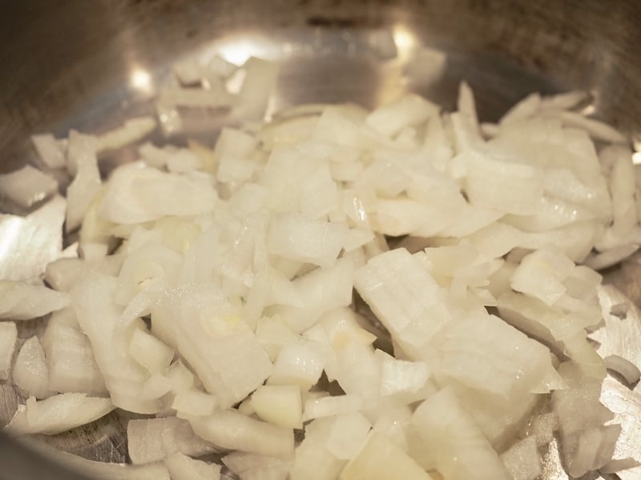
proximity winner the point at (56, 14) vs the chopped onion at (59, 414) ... The chopped onion at (59, 414).
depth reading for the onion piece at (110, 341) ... 18.0 centimetres.
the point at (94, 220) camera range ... 20.3 centimetres.
